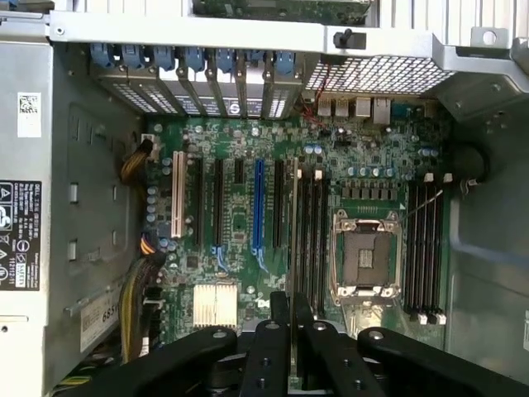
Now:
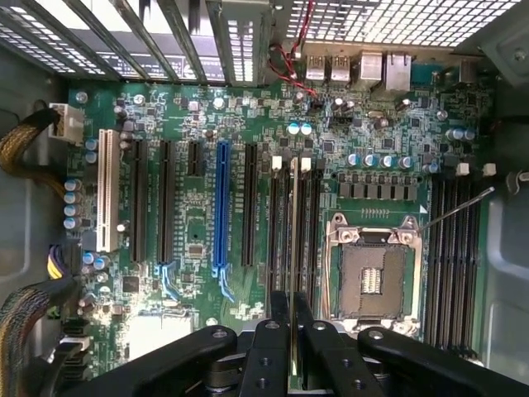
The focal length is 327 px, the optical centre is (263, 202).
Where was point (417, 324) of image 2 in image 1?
[399, 290]
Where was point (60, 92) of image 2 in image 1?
[143, 124]
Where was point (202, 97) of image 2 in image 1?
[243, 127]
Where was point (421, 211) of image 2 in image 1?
[401, 207]
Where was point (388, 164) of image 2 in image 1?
[376, 174]
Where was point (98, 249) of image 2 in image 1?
[172, 235]
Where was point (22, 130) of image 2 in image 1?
[138, 155]
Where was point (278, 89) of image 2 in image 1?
[297, 121]
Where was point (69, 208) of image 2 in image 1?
[151, 206]
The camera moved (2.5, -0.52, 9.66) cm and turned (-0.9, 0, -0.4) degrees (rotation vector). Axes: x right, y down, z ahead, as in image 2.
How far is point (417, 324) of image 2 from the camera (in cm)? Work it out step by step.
Same point in image 1: (399, 290)
Lens distortion: small
With the camera's turn undone = (399, 290) rotated by (0.9, 0, 0.4) degrees = (398, 285)
Shift in y = 285 - 324 = -39 px
Pixels from centre = 285 - 202 = 83 px
Depth = (focal length × move down - pixels from centre × move ahead) / shift = (327 × (-0.52) - 83 × 9.66) / (-39) = (-170.04 - 801.78) / (-39) = -971.82 / (-39) = 24.9 cm
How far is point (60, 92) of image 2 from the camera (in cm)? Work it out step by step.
Same point in image 1: (143, 124)
Lens distortion: small
With the camera's turn undone = (143, 124) rotated by (0.9, 0, 0.4) degrees = (143, 118)
Shift in x = 143 - 60 = 83 px
Pixels from centre = 143 - 263 = -120 px
Depth = (focal length × move right - pixels from centre × move ahead) / shift = (327 × 2.5 - (-120) × 9.66) / 83 = (817.5 - (-1159.2)) / 83 = 1976.7 / 83 = 23.8 cm
